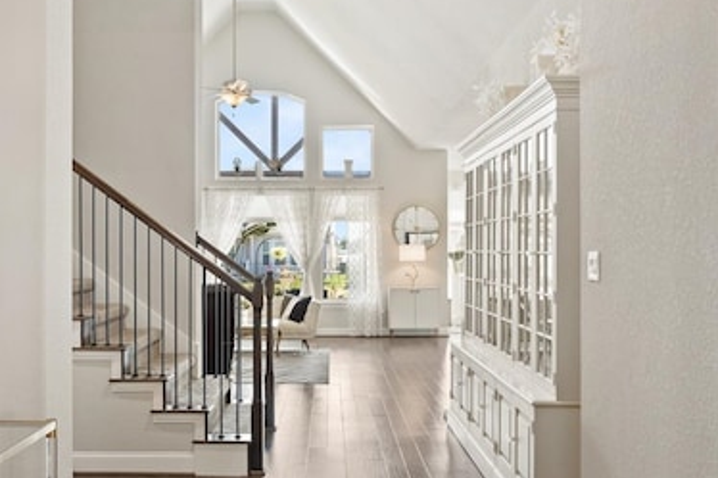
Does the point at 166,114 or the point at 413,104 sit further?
the point at 413,104

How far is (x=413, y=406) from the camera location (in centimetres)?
699

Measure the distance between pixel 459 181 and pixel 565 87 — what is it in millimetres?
10321

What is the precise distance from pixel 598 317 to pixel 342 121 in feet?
33.7

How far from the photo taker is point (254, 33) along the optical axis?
1327cm

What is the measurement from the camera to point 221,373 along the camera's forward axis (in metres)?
6.38

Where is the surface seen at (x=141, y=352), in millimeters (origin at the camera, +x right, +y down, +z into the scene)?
(-1593, 828, 5735)

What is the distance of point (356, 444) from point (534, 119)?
262 centimetres

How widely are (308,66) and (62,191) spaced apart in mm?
10275

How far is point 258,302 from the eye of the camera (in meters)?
4.93

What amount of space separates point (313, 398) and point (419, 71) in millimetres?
4039

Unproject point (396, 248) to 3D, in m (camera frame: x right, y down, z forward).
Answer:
(0.60, 0.16, 13.04)

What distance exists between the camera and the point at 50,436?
279 centimetres

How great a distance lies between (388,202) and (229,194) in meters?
2.60

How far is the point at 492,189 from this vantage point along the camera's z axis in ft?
17.4

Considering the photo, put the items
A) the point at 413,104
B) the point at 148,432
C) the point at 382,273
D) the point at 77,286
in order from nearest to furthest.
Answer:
the point at 148,432 < the point at 77,286 < the point at 413,104 < the point at 382,273

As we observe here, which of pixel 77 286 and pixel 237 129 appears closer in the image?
pixel 77 286

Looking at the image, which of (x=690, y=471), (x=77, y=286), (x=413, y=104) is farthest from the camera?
(x=413, y=104)

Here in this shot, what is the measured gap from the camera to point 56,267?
127 inches

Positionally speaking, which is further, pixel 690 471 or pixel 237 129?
pixel 237 129

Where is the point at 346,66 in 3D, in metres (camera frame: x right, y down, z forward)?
(-0.20, -2.61, 12.11)

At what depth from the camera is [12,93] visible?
3.10 metres

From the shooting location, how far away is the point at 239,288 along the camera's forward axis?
16.3 feet
